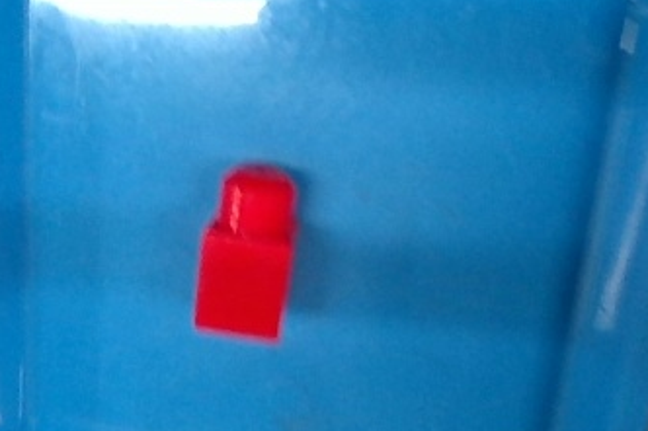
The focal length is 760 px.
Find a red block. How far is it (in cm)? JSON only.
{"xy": [244, 252], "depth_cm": 25.8}
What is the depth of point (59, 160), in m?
0.285
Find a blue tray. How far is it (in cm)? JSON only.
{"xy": [621, 217], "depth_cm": 26.8}
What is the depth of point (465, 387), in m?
0.299
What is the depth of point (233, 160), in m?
0.281
